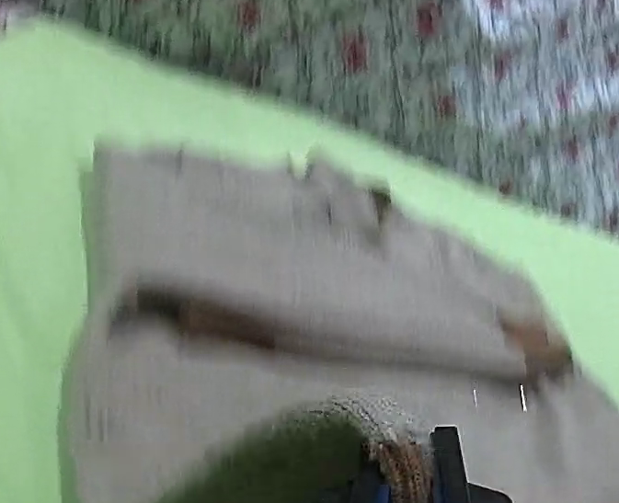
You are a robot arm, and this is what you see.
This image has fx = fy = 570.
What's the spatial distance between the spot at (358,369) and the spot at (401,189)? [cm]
About 34.5 centimeters, straight-line.
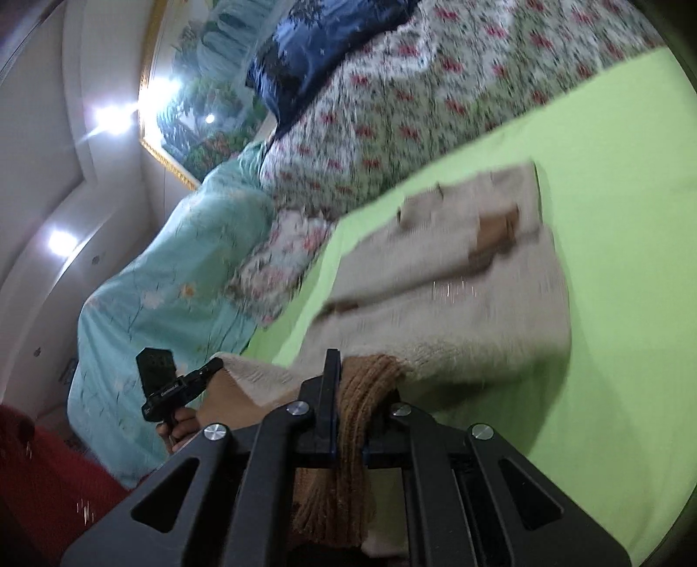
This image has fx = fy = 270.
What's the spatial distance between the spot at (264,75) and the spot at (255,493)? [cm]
About 93.3 centimeters, straight-line.
